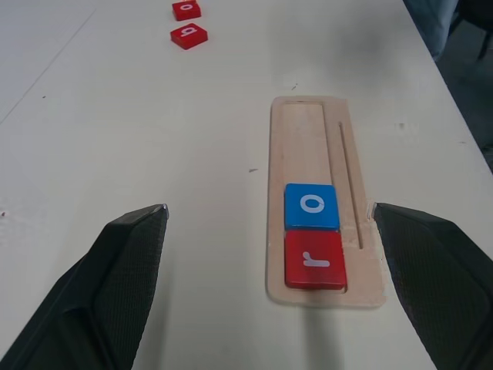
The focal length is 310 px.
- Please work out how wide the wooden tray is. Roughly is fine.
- 6 centimetres
